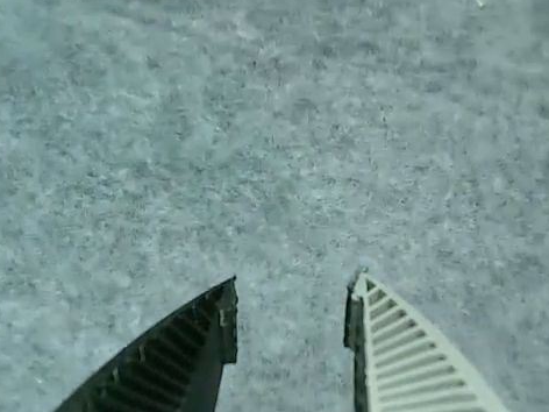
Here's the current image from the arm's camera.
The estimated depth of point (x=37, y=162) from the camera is 155 millimetres.
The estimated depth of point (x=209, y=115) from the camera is 152 millimetres.
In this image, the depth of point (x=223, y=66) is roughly 152 millimetres.
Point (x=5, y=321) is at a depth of 156 millimetres.
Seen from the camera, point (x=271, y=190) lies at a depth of 152 millimetres.
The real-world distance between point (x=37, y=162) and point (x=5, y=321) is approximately 49 millimetres.
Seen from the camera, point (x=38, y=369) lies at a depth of 155 millimetres.
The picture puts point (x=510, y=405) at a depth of 150 millimetres.
